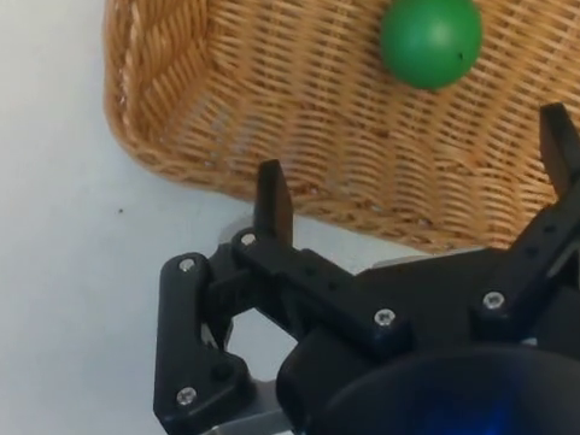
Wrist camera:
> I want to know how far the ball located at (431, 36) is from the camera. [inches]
11.7 in.
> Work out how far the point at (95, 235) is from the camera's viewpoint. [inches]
16.8 in.
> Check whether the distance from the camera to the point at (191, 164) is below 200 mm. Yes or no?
No.
